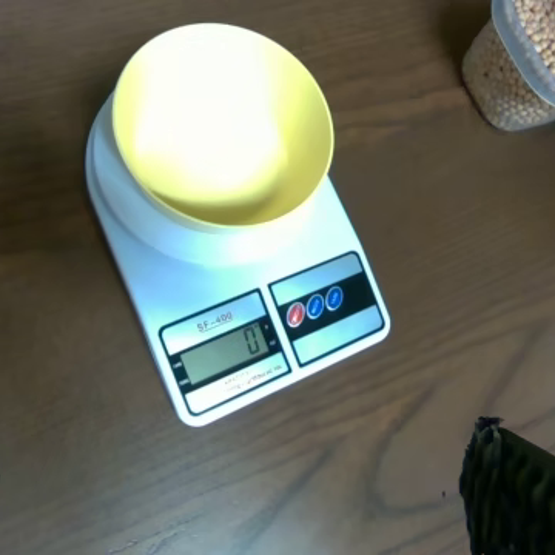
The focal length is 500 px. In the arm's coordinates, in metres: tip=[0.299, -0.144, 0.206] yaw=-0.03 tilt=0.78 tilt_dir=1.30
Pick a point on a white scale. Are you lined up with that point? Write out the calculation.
White scale: at (261, 307)
Where the gripper would land, going straight down: (146, 438)
Error right in the picture ≈ 0.064 m
Error up in the picture ≈ 0.077 m
Picture right, in the arm's axes = (cos(yaw), sin(yaw)) = (cos(-0.03), sin(-0.03)) = (1.000, -0.030)
Picture up, in the arm's axes = (-sin(yaw), cos(yaw)) = (0.030, 1.000)
Move = error right × picture right + error up × picture up = 0.064 × (1.000, -0.030) + 0.077 × (0.030, 1.000) = (0.066, 0.075) m
Target = tip + move = (0.299, -0.144) + (0.066, 0.075) = (0.365, -0.069) m
Length of the move = √(0.066² + 0.075²) = 0.100 m
Lined up (within 0.02 m)? 0.100 ≥ 0.02, so no
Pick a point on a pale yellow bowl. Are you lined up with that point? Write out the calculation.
Pale yellow bowl: at (219, 107)
Where the gripper would land, going straight down: (146, 438)
Error right in the picture ≈ 0.029 m
Error up in the picture ≈ 0.194 m
Picture right, in the arm's axes = (cos(yaw), sin(yaw)) = (cos(-0.03), sin(-0.03)) = (1.000, -0.030)
Picture up, in the arm's axes = (-sin(yaw), cos(yaw)) = (0.030, 1.000)
Move = error right × picture right + error up × picture up = 0.029 × (1.000, -0.030) + 0.194 × (0.030, 1.000) = (0.035, 0.193) m
Target = tip + move = (0.299, -0.144) + (0.035, 0.193) = (0.334, 0.049) m
Length of the move = √(0.035² + 0.193²) = 0.196 m
Lined up (within 0.02 m)? 0.196 ≥ 0.02, so no
